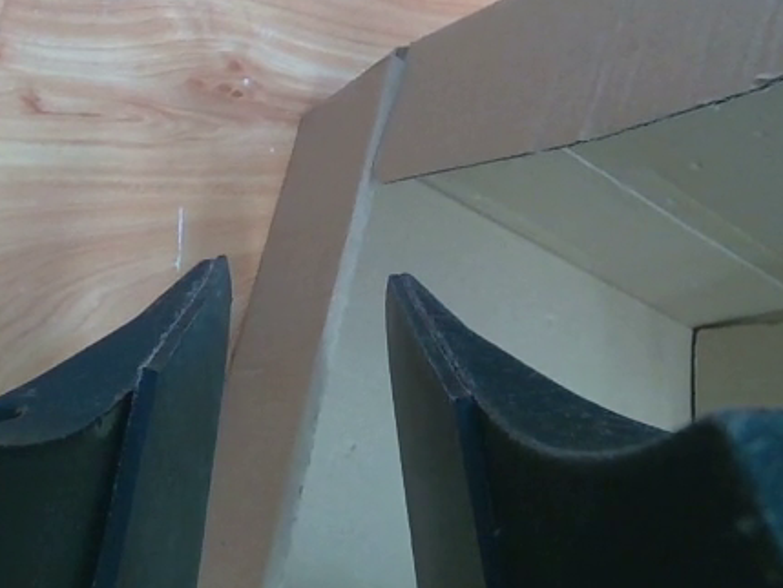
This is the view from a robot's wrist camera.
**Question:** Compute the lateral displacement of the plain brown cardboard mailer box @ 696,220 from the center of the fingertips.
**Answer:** Right by 154 mm

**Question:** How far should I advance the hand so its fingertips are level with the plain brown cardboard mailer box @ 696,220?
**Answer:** 95 mm

